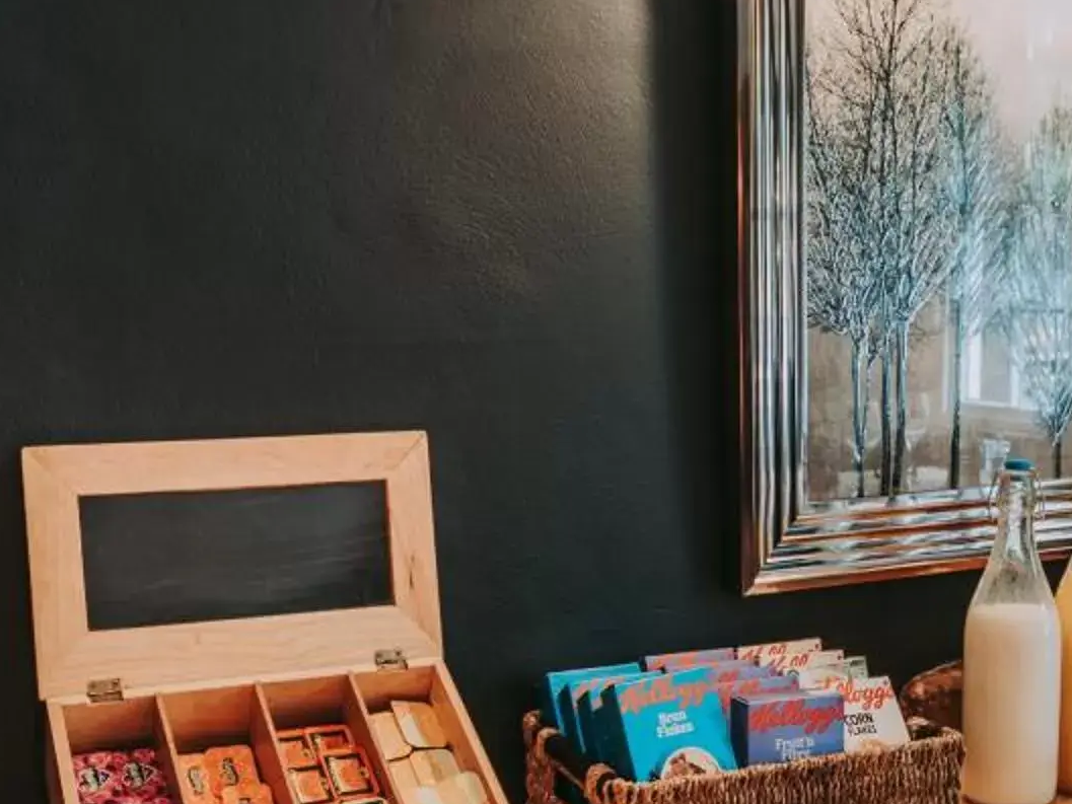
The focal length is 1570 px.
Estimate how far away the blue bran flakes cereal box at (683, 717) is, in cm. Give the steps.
Edge pixels: (668, 671), (684, 772)
Physical span ≈ 10.2 cm
Apparent span = √((684 - 668)² + (772 - 671)²) = 102 px
Depth = focal length × physical span / apparent span = 1570 × 10.2 / 102 = 157.0 cm
